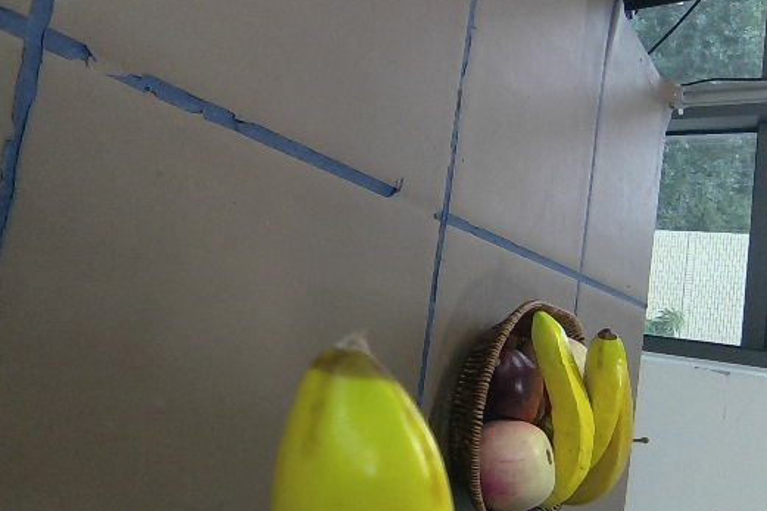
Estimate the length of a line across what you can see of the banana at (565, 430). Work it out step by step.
Real span ≈ 16.1 cm
Edge pixels: (559, 323), (570, 495)
Span in the image = √((570 - 559)² + (495 - 323)²) = 172 px
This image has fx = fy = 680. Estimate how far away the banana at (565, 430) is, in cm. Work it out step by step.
Depth = focal length · real span / span in the image = 680 · 16.1 / 172 = 63.7 cm
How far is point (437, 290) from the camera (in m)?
0.603
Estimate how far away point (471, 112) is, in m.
0.633
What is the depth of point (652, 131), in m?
1.174
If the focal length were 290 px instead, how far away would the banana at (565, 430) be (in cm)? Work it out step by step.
Depth = focal length · real span / span in the image = 290 · 16.1 / 172 = 27.1 cm
